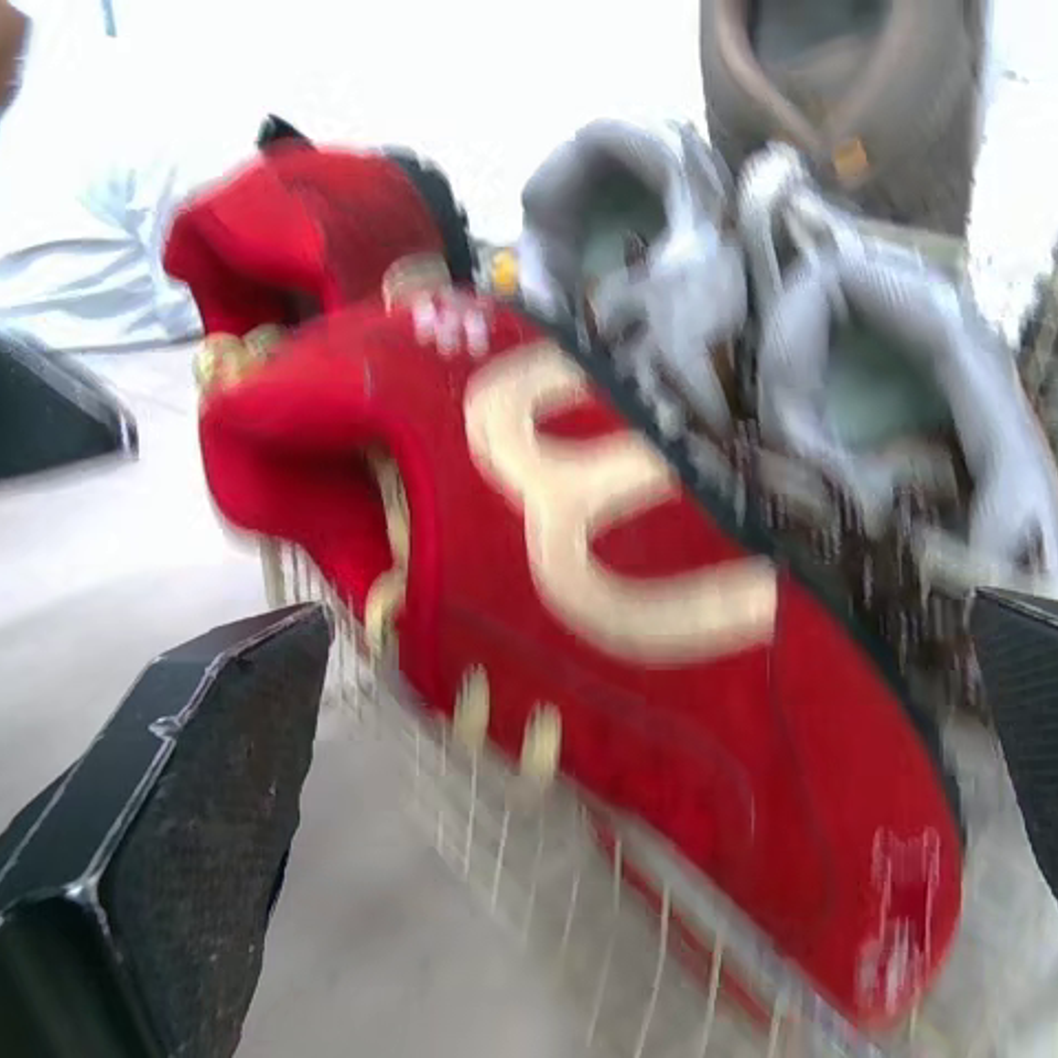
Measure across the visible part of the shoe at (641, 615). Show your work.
True size ≈ 5.5 cm
Opposite edges: (510, 755), (735, 516)
Apparent size = √((735 - 510)² + (755 - 516)²) = 328 px
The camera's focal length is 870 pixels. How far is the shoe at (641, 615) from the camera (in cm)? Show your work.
Distance = focal length × true size / apparent size = 870 × 5.5 / 328 = 14.6 cm
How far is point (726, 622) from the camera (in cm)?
14.5
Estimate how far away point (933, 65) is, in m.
0.206
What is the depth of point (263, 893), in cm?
7.9
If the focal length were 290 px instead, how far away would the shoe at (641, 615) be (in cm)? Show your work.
Distance = focal length × true size / apparent size = 290 × 5.5 / 328 = 4.9 cm
